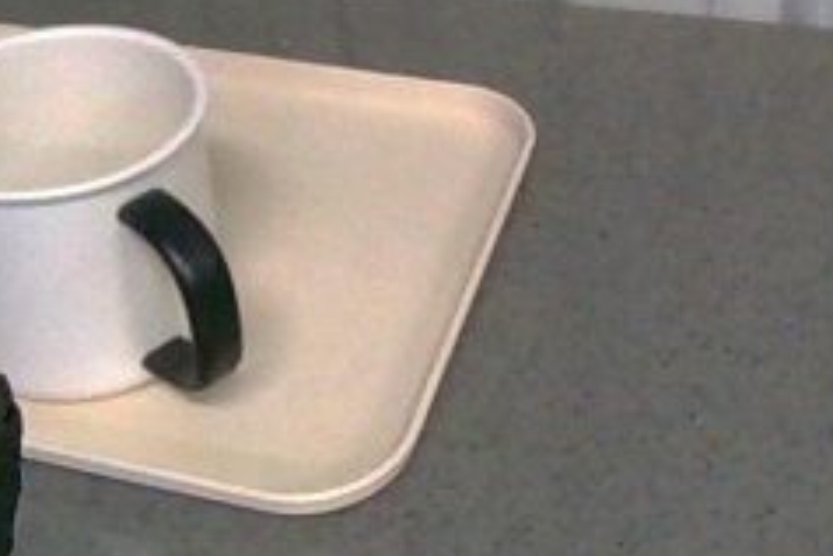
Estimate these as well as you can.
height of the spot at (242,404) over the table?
0.0 centimetres
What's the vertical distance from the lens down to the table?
31.4 centimetres
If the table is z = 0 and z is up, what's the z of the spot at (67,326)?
3.6 centimetres
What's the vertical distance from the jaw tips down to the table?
24.2 centimetres
